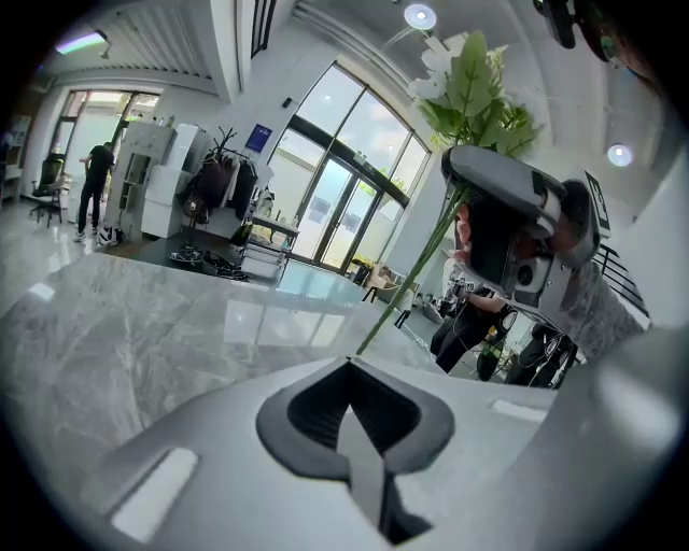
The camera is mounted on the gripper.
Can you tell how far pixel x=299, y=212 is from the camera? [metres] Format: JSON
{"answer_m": 3.098}
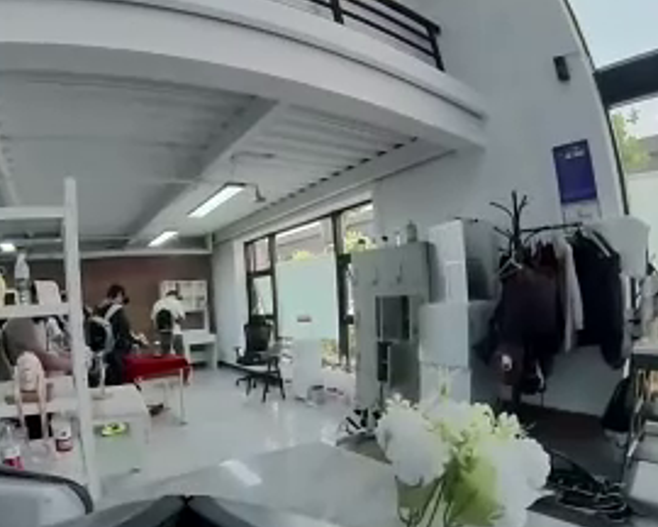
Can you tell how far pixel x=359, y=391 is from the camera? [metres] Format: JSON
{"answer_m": 3.956}
